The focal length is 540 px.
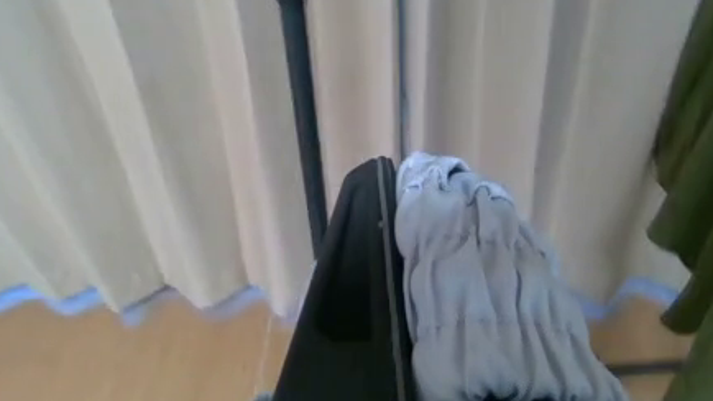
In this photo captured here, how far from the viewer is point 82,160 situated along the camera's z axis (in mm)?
871

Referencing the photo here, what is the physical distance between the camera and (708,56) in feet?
2.203

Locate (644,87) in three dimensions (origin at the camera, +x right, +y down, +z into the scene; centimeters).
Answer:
(39.9, -15.6, 73.5)

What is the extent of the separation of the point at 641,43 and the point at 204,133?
622 millimetres

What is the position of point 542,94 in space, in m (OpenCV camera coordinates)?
(0.249, -0.142, 0.714)

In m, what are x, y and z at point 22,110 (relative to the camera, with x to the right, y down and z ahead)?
(-0.495, -0.133, 0.785)

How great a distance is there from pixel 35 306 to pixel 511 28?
3.796 feet

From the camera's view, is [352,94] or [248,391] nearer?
[352,94]

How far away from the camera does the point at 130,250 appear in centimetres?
101.9

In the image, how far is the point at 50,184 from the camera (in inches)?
34.03

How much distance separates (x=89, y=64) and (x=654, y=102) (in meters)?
0.794

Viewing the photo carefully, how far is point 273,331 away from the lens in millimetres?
1108

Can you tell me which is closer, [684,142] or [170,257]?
[684,142]

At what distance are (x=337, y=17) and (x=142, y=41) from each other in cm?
26.7

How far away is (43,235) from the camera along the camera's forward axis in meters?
0.968

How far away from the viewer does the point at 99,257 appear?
985mm

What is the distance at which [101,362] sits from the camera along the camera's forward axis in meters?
1.081

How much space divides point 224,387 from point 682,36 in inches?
37.28

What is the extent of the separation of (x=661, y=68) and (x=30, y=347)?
127.1 cm

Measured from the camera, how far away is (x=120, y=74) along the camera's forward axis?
2.436 feet

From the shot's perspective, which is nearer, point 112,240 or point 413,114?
point 413,114
